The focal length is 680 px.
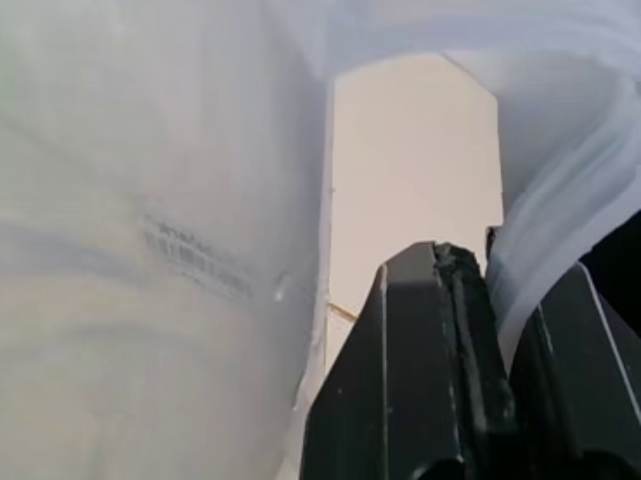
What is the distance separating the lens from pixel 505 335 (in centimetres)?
6.7

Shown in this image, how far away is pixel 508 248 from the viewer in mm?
71

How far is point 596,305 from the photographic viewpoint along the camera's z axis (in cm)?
6.5

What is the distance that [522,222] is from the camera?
0.236ft

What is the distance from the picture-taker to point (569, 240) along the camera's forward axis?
6.7cm

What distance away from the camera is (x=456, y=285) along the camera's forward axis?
70 mm

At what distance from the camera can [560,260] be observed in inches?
2.64
